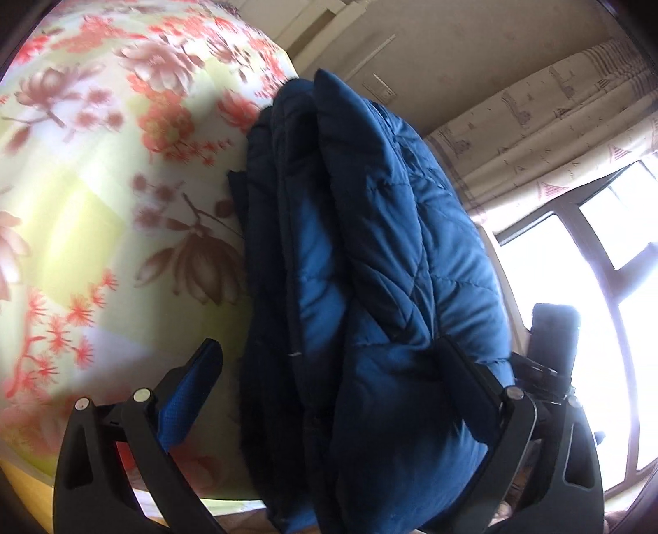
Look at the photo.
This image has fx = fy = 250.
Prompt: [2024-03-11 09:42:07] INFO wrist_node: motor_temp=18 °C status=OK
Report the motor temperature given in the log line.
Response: 18 °C

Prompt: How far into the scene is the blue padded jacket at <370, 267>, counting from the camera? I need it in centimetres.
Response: 9.6 centimeters

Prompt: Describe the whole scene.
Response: A bunched-up, dark blue quilted item sits between the two black fingers of a gripper, beside a large fabric surface printed with red, pink and brown flowers. On the right is a bright window with a patterned curtain or shade above it. The view is tilted, with a plain wall or ceiling at the top.

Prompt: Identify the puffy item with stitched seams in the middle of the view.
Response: It looks like a folded padded jacket or similar quilted garment.

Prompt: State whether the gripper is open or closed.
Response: The gripper is open, with its two fingers spread apart.

